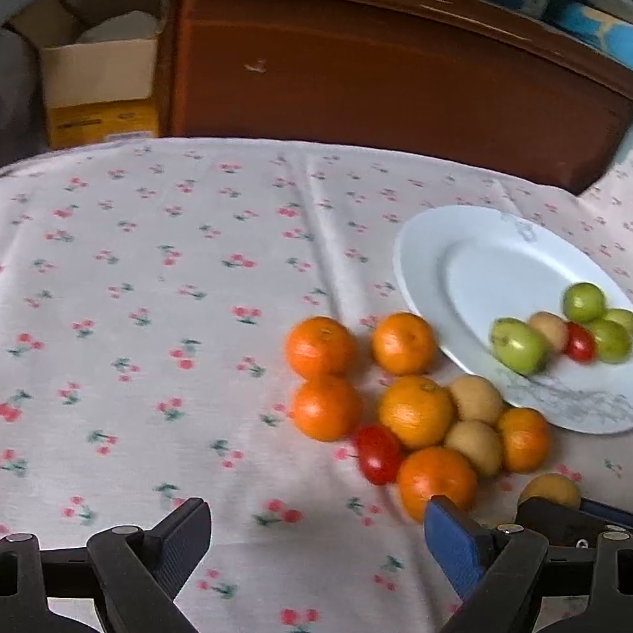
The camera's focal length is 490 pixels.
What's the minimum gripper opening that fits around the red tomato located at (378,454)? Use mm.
The red tomato located at (378,454): about 20 mm.
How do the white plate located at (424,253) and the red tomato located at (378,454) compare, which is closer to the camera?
Should be the red tomato.
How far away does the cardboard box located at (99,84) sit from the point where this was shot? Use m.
Roughly 0.386 m from the viewpoint.
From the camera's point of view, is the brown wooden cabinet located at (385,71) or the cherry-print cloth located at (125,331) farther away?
That's the brown wooden cabinet.
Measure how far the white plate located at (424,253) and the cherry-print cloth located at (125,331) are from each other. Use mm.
That's roughly 186 mm.
